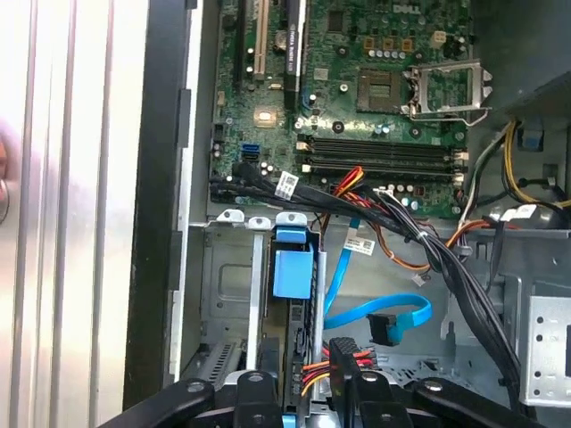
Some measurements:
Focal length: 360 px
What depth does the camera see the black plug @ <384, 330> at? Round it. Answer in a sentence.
The picture puts the black plug @ <384, 330> at a depth of 17 centimetres.

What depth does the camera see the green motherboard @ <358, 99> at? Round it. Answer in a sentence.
The picture puts the green motherboard @ <358, 99> at a depth of 34 centimetres.

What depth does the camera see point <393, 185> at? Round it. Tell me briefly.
The picture puts point <393, 185> at a depth of 33 centimetres.

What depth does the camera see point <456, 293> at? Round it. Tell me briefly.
The picture puts point <456, 293> at a depth of 25 centimetres.

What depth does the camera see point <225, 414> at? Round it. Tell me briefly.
The picture puts point <225, 414> at a depth of 10 centimetres.

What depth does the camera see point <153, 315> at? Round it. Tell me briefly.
The picture puts point <153, 315> at a depth of 18 centimetres.

